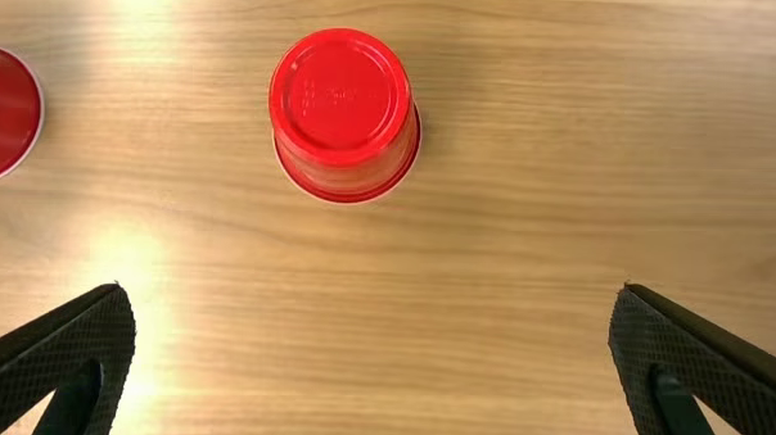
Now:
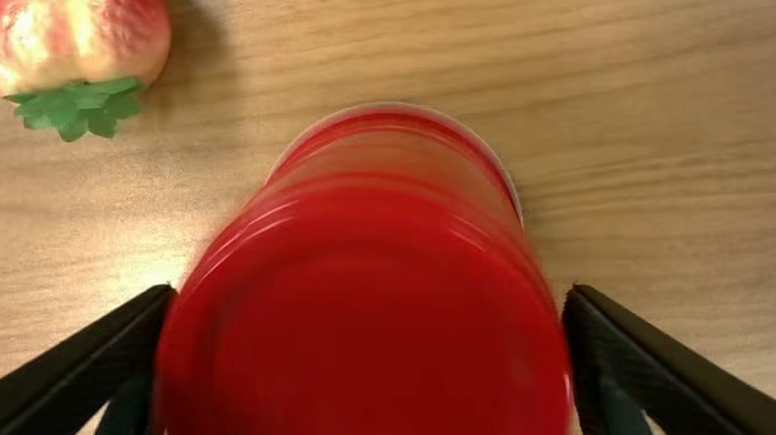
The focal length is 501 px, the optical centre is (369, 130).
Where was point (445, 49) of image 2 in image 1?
[530, 191]
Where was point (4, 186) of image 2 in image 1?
[249, 213]
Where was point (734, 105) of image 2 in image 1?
[682, 258]
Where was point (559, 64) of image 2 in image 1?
[592, 214]
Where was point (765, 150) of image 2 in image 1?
[694, 287]
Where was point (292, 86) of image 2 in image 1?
[439, 192]
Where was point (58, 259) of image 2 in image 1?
[275, 265]
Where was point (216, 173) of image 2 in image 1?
[384, 234]
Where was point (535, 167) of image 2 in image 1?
[568, 270]
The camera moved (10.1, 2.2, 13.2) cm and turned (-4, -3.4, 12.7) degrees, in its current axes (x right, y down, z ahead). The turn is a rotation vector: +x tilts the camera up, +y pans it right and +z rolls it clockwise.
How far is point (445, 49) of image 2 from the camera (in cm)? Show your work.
Match in image 1: (530, 191)
Lens distortion: small
With the camera's turn undone = (530, 191) rotated by (4, 3.4, -12.7) degrees = (568, 116)
Parallax in x = 568 − 445 = 123 px
Pixels from centre = 568 − 369 = 199 px
Depth = (focal length × move right − pixels from centre × move ahead) ÷ parallax = (501 × 10.1 − 199 × 13.2) ÷ 123 = (5060.1 − 2626.8) ÷ 123 = 2433.3 ÷ 123 = 19.8 cm
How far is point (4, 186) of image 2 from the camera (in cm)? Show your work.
Match in image 1: (249, 213)
Lens distortion: small
With the camera's turn undone = (249, 213) rotated by (4, 3.4, -12.7) degrees = (298, 197)
Parallax in x = 298 − 4 = 294 px
Pixels from centre = 298 − 369 = -71 px
Depth = (focal length × move right − pixels from centre × move ahead) ÷ parallax = (501 × 10.1 − (-71) × 13.2) ÷ 294 = (5060.1 − (-937.2)) ÷ 294 = 5997.3 ÷ 294 = 20.4 cm
